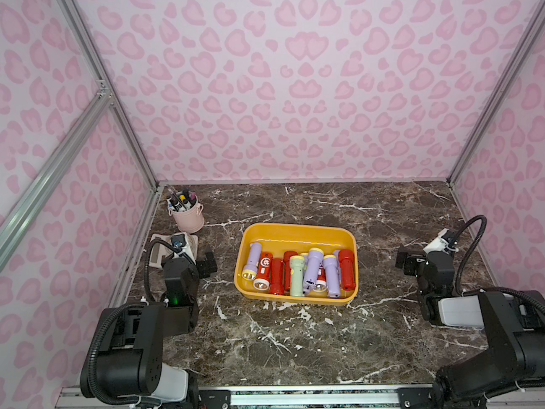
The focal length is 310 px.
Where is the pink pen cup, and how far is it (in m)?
(189, 221), 1.055 m
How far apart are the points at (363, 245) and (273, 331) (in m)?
0.401
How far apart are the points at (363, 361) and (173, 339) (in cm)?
51.2
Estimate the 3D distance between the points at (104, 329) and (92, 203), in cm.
60.9
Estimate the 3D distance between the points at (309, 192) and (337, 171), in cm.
14.7
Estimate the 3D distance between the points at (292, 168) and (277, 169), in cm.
5.6
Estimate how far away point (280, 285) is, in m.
0.924
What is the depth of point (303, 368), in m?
0.806
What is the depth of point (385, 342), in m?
0.848
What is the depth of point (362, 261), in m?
1.004
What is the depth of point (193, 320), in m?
0.701
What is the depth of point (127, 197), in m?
1.102
